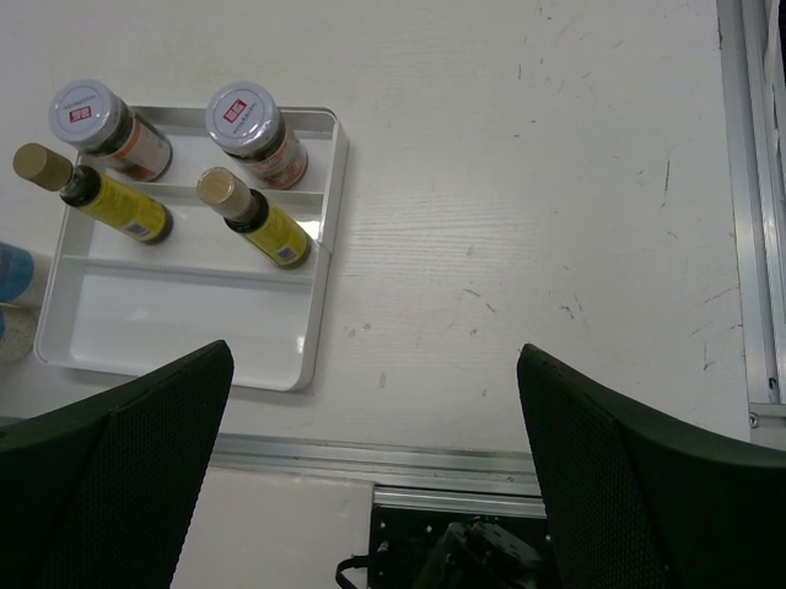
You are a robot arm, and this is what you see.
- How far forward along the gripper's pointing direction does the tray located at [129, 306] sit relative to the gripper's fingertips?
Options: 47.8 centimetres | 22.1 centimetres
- 22.1 centimetres
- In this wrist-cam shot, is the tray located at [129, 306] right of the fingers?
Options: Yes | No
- No
